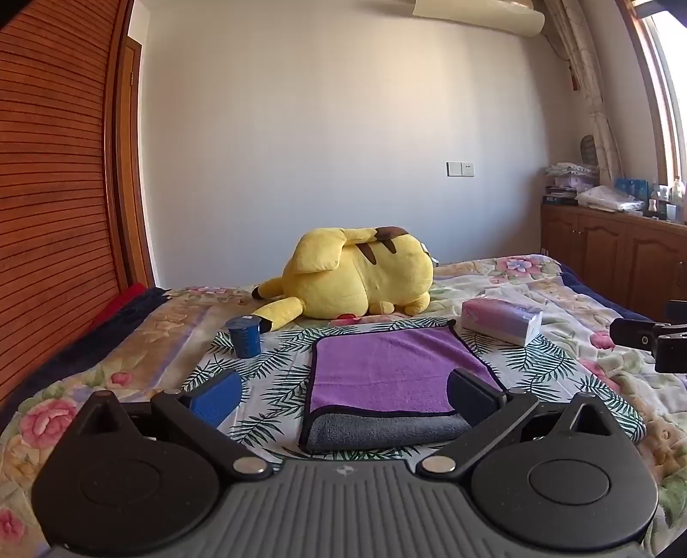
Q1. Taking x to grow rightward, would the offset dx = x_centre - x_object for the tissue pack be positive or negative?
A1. negative

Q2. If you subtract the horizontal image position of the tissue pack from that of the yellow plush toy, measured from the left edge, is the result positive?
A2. no

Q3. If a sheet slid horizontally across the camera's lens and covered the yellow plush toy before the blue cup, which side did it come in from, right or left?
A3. right

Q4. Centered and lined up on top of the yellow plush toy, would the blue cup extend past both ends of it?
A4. no

